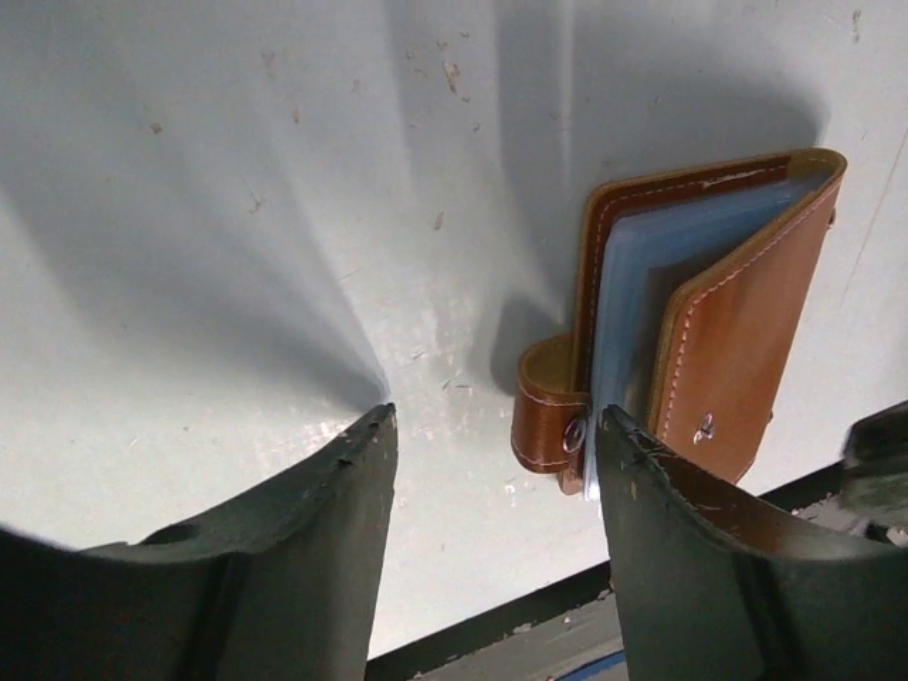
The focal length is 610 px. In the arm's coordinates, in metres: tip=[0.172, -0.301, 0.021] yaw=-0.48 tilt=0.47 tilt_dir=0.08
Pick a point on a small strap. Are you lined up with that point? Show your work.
Small strap: pixel (549, 405)
Going straight down, the gripper lands at: (476, 387)
Error right in the picture ~ 0.012 m
Error up in the picture ~ 0.006 m (measured parallel to the ground, though from here the point appears below the landing spot)
Picture right, in the arm's axes = (cos(yaw), sin(yaw)) = (cos(-0.48), sin(-0.48)) = (0.887, -0.462)
Picture up, in the arm's axes = (-sin(yaw), cos(yaw)) = (0.462, 0.887)
Move = error right * picture right + error up * picture up = 0.012 * (0.887, -0.462) + 0.006 * (0.462, 0.887) = (0.013, 0.000) m
Target = tip + move = (0.172, -0.301) + (0.013, 0.000) = (0.185, -0.301) m
Length of the move = sqrt(0.013**2 + 0.000**2) = 0.013 m
Lined up (within 0.02 m)? 0.013 < 0.02, so yes
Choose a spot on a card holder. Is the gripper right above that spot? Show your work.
Card holder: pixel (700, 234)
Going straight down, the gripper lands at: (476, 387)
Error right in the picture ~ 0.050 m
Error up in the picture ~ 0.041 m
Picture right, in the arm's axes = (cos(yaw), sin(yaw)) = (cos(-0.48), sin(-0.48)) = (0.887, -0.462)
Picture up, in the arm's axes = (-sin(yaw), cos(yaw)) = (0.462, 0.887)
Move = error right * picture right + error up * picture up = 0.050 * (0.887, -0.462) + 0.041 * (0.462, 0.887) = (0.063, 0.013) m
Target = tip + move = (0.172, -0.301) + (0.063, 0.013) = (0.235, -0.288) m
Length of the move = sqrt(0.063**2 + 0.013**2) = 0.064 m
Lined up (within 0.02 m)? 0.064 >= 0.02, so no
